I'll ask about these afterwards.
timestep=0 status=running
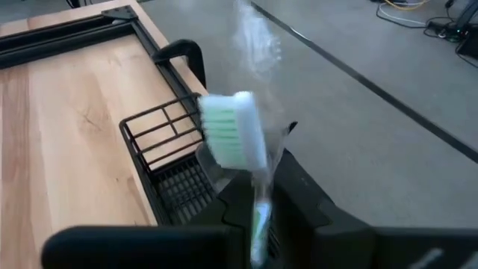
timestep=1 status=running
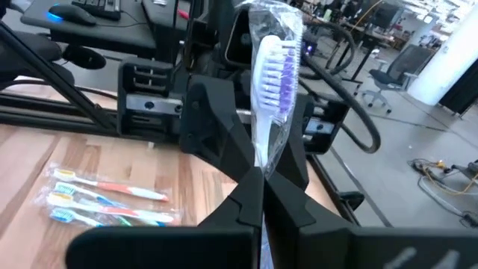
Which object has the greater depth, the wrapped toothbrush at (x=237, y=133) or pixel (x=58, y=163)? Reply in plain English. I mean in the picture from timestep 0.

Between the wrapped toothbrush at (x=237, y=133) and pixel (x=58, y=163), the more distant from the lens is pixel (x=58, y=163).

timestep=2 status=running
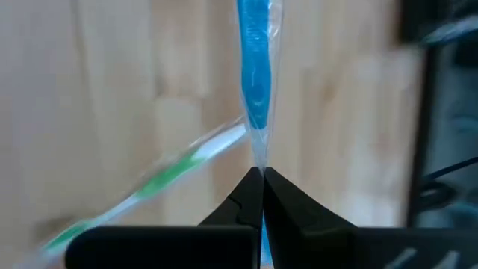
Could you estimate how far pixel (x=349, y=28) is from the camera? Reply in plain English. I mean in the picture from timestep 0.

Pixel (x=349, y=28) appears at a camera distance of 217 cm.

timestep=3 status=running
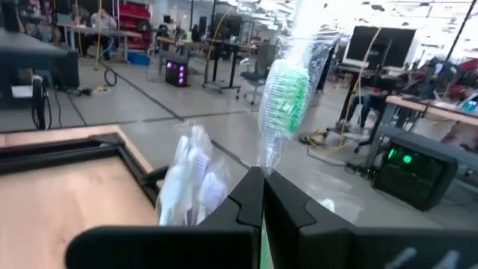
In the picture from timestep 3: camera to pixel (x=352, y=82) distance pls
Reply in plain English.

The estimated depth of pixel (x=352, y=82) from the camera is 329 cm.

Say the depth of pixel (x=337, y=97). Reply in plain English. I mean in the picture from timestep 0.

Along the camera's viewing axis, pixel (x=337, y=97) is 160 cm out.

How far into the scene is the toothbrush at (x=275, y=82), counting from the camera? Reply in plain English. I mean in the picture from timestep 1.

Along the camera's viewing axis, the toothbrush at (x=275, y=82) is 11 cm out.

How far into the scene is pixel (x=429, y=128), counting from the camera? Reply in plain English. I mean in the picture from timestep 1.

As far as I can tell, pixel (x=429, y=128) is 423 cm from the camera.

